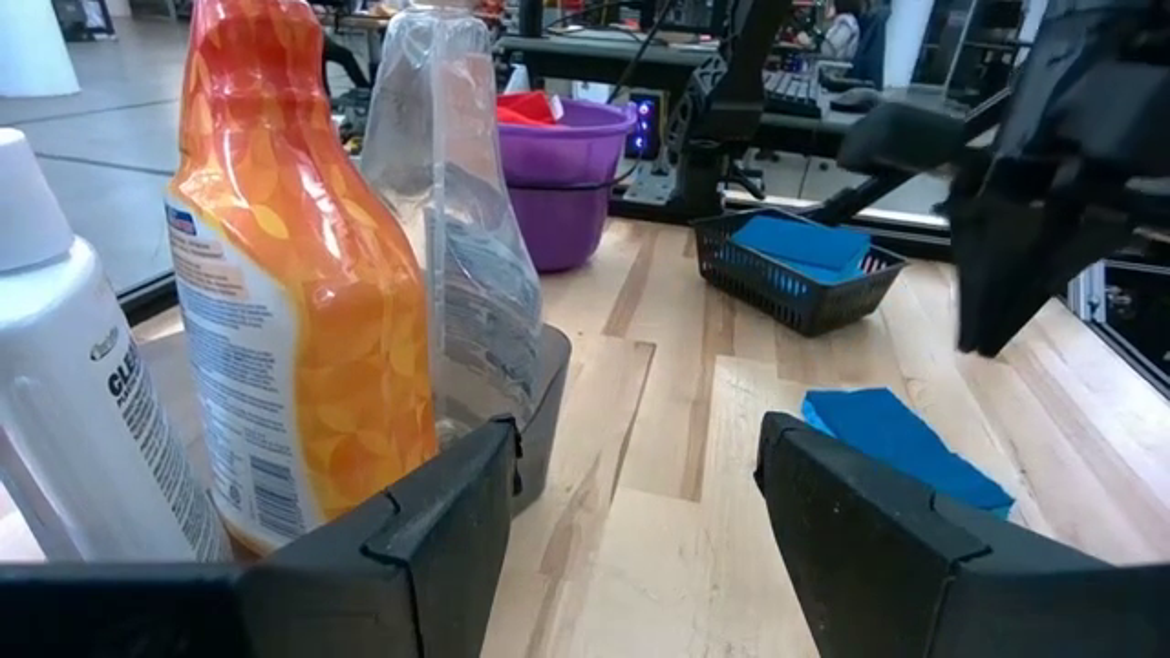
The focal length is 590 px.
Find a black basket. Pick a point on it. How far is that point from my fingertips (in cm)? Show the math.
Where the fingertips would meet: pixel (644, 438), depth ≈ 11.0 cm
Black basket: pixel (810, 304), depth ≈ 44.9 cm
Ahead = object depth − fingertip depth = 44.9 − 11.0 = 33.9 cm
Right of the fingertips ≈ 15.8 cm
Down from the fingertips ≈ -4.2 cm
Total distance = √(ahead² + right² + down²) = √(33.9² + 15.8² + (-4.2)²) = 37.6 cm
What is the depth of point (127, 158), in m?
3.606
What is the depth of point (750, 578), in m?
0.264
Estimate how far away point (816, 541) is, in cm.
8.7
